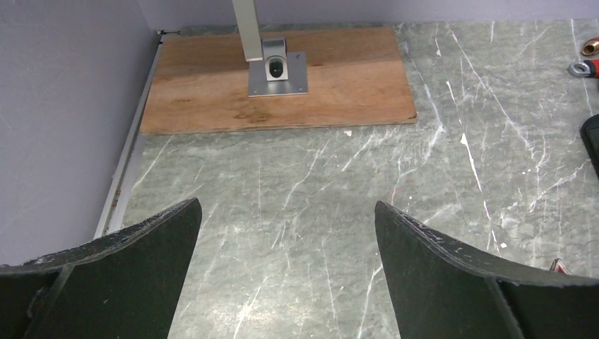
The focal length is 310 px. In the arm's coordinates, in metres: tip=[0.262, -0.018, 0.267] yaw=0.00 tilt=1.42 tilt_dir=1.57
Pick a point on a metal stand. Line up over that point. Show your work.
Metal stand: at (277, 78)
Spot straight below the gripper: (297, 293)
Error right in the picture ~ -0.034 m
Error up in the picture ~ 0.317 m
Picture right, in the arm's axes = (cos(yaw), sin(yaw)) = (cos(0.00), sin(0.00)) = (1.000, 0.000)
Picture up, in the arm's axes = (-sin(yaw), cos(yaw)) = (0.000, 1.000)
Move = error right * picture right + error up * picture up = -0.034 * (1.000, 0.000) + 0.317 * (0.000, 1.000) = (-0.034, 0.317) m
Goal = tip + move = (0.262, -0.018) + (-0.034, 0.317) = (0.228, 0.299) m
Distance to move = sqrt((-0.034)**2 + 0.317**2) = 0.319 m
Lined up to begin with (within 0.02 m)? 0.319 >= 0.02, so no
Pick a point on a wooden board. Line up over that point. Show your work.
Wooden board: at (200, 102)
Spot straight below the gripper: (297, 293)
Error right in the picture ~ -0.163 m
Error up in the picture ~ 0.294 m
Picture right, in the arm's axes = (cos(yaw), sin(yaw)) = (cos(0.00), sin(0.00)) = (1.000, 0.000)
Picture up, in the arm's axes = (-sin(yaw), cos(yaw)) = (0.000, 1.000)
Move = error right * picture right + error up * picture up = -0.163 * (1.000, 0.000) + 0.294 * (0.000, 1.000) = (-0.163, 0.294) m
Goal = tip + move = (0.262, -0.018) + (-0.163, 0.294) = (0.099, 0.276) m
Distance to move = sqrt((-0.163)**2 + 0.294**2) = 0.336 m
Lined up to begin with (within 0.02 m)? 0.336 >= 0.02, so no
